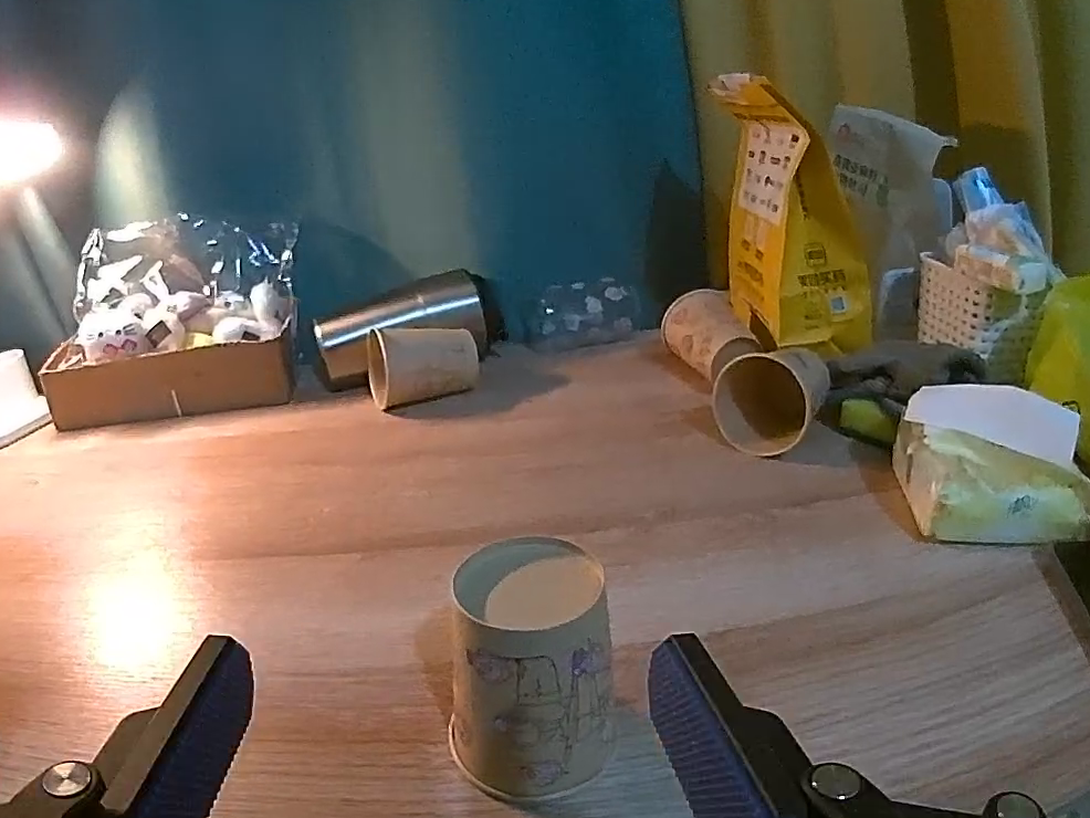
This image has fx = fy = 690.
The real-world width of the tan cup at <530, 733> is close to 5.5 cm.
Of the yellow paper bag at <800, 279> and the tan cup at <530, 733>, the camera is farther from the yellow paper bag.
